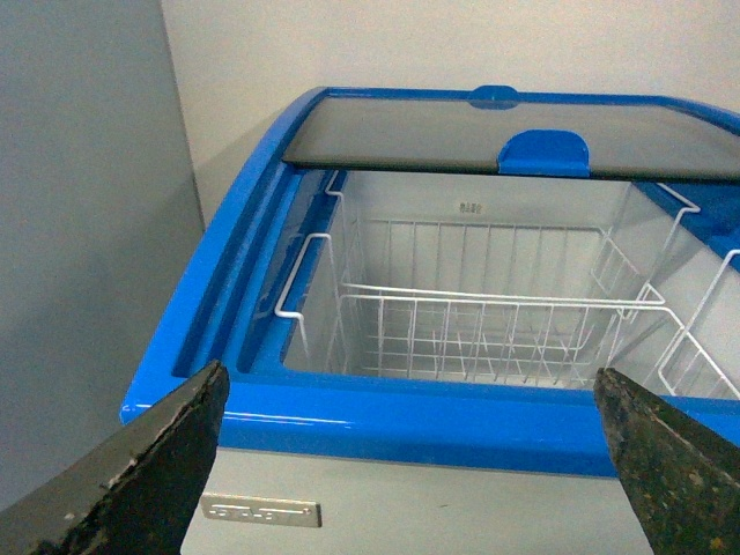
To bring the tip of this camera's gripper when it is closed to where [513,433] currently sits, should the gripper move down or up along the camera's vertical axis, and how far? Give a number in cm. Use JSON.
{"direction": "down", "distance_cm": 4.9}

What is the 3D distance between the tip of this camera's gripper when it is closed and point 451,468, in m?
0.154

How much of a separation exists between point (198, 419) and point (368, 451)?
0.513 ft

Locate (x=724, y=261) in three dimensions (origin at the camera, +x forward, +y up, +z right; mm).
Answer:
(443, 21, 344)

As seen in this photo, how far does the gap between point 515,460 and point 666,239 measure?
46.1cm

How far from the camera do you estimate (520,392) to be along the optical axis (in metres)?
0.240

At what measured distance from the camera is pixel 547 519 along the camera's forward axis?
0.250m

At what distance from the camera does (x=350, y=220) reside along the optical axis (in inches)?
24.52

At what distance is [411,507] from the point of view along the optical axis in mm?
254

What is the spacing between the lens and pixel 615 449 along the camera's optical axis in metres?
0.093

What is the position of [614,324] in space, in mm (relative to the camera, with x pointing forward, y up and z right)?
(626, -55, 335)

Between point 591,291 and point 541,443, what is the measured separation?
602mm

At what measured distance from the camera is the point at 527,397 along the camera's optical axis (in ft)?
0.766

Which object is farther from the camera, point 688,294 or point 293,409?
point 688,294

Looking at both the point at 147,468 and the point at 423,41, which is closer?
the point at 147,468

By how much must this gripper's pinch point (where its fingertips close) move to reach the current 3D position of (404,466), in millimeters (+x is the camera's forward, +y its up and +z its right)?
(133, -72, 9)

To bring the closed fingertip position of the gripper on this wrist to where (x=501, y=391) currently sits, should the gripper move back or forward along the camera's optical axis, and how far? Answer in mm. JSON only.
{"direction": "forward", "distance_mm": 139}

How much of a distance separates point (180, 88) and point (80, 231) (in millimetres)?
308

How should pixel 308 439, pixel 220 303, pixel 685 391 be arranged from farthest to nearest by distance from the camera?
1. pixel 685 391
2. pixel 220 303
3. pixel 308 439

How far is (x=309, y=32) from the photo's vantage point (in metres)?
0.669

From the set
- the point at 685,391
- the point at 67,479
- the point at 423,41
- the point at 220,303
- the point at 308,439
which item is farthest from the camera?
the point at 423,41

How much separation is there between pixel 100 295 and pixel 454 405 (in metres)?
0.516

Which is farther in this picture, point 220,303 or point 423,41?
point 423,41

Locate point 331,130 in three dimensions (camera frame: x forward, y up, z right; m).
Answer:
(0.516, 0.172, -0.042)

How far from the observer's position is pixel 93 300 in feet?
1.849

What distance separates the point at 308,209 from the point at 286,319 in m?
0.184

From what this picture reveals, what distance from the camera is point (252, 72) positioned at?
0.700m
